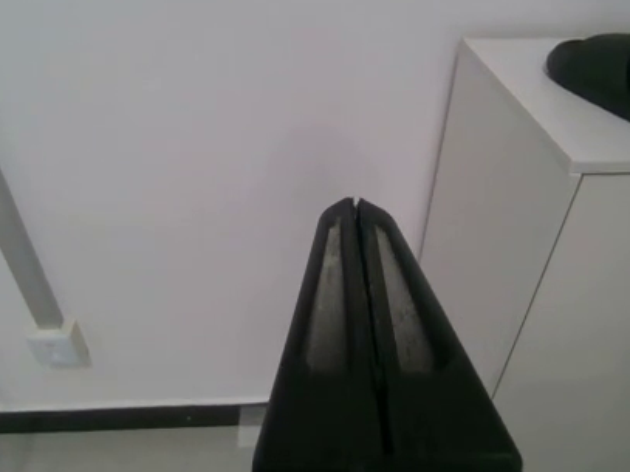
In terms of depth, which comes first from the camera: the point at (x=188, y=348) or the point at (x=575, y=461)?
The point at (x=575, y=461)
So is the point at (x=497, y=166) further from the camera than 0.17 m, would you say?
Yes
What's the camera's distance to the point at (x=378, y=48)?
0.533 m
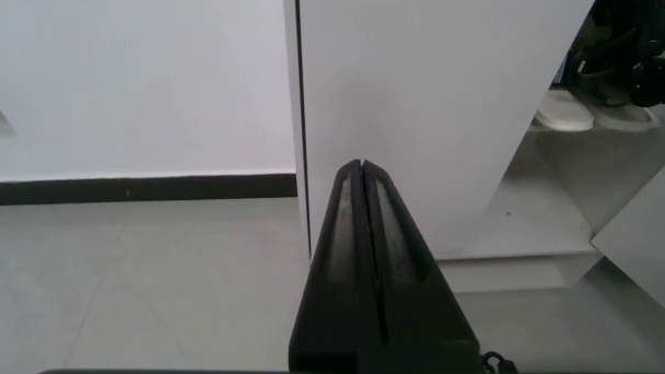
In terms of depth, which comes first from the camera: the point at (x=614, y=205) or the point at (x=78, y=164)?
The point at (x=614, y=205)
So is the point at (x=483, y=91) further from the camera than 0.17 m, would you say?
Yes
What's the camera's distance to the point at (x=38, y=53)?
0.518 m
